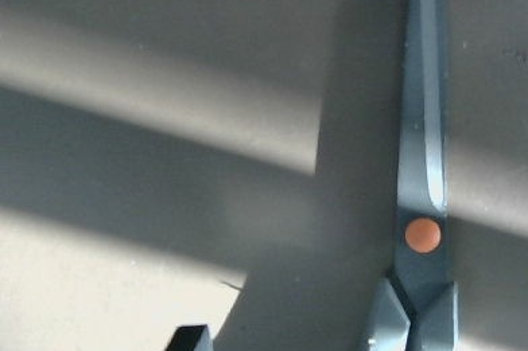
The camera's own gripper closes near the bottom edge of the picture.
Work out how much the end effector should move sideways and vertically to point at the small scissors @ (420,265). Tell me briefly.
About 0.7 centimeters right and 1.0 centimeters up.
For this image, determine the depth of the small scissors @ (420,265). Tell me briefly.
Around 18.0 centimeters.
